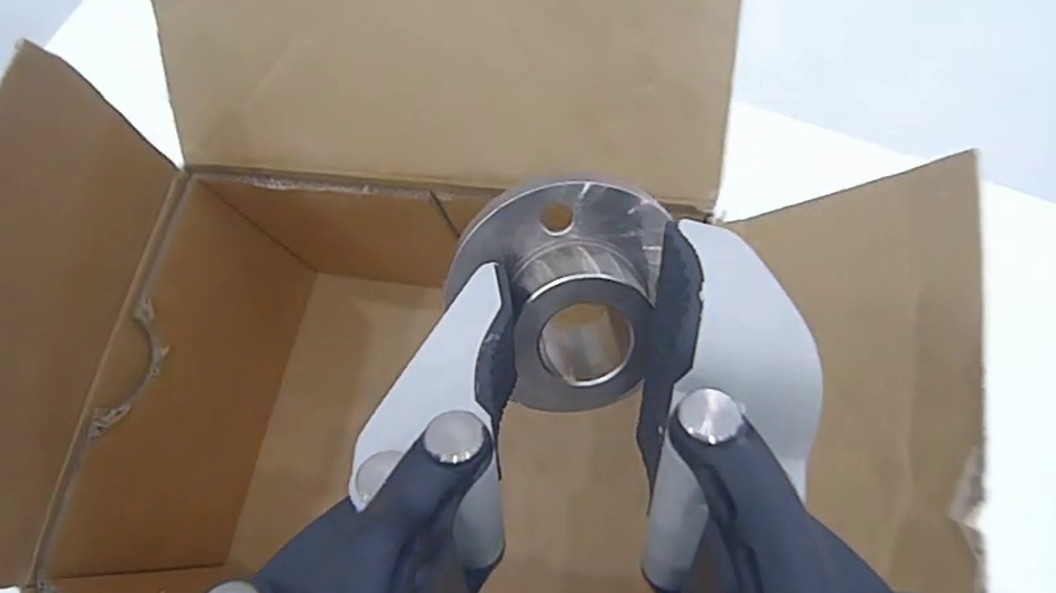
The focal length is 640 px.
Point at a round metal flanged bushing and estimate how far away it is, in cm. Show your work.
Position in the image: (579, 246)
Edge pixels: (531, 408), (570, 179)
Size in pixels = sqrt((570 - 531)^2 + (408 - 179)^2) = 232 px
Physical size ≈ 4.9 cm
Depth = focal length * physical size / size in pixels = 640 * 4.9 / 232 = 13.5 cm
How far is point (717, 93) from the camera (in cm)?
29.5
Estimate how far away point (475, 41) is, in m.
0.308
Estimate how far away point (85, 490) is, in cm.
31.7
